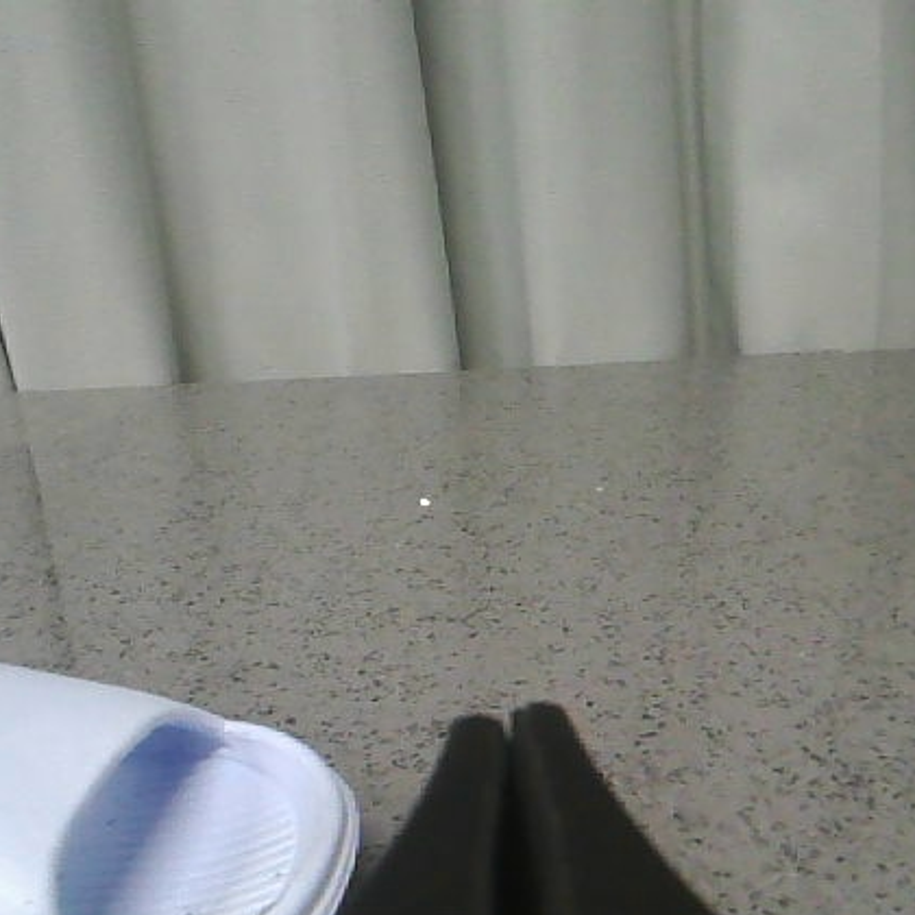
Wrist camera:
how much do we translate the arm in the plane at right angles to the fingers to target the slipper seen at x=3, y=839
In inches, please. left by 3.6, then down by 2.1
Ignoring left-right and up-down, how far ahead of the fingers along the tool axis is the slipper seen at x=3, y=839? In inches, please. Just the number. 2.4
